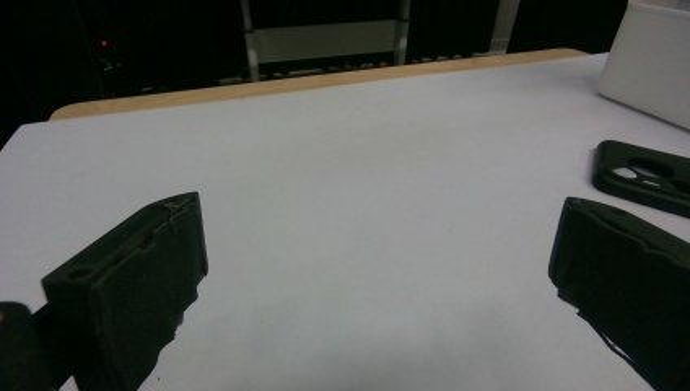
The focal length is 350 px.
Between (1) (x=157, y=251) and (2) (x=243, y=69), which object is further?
(2) (x=243, y=69)

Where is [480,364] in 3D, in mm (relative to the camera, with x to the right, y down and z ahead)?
(60, 74, 156)

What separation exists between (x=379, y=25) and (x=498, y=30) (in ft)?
3.91

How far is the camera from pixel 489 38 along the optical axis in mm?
2492

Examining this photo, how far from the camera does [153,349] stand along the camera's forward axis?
68mm

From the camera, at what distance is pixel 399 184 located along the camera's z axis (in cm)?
26.2

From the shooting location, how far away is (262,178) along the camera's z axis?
26.6 centimetres

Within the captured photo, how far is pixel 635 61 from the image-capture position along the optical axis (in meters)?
0.36

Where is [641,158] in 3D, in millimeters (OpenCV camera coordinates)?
(234, -29, 276)

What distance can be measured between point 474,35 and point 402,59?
92.7cm

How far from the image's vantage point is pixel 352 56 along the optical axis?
1.84 metres

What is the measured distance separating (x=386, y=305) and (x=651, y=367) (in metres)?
0.12

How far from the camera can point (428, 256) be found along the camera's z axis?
0.21 m

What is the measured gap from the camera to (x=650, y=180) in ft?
0.82

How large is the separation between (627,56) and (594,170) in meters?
0.19

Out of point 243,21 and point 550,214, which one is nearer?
point 550,214

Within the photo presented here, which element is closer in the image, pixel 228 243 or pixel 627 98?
pixel 228 243
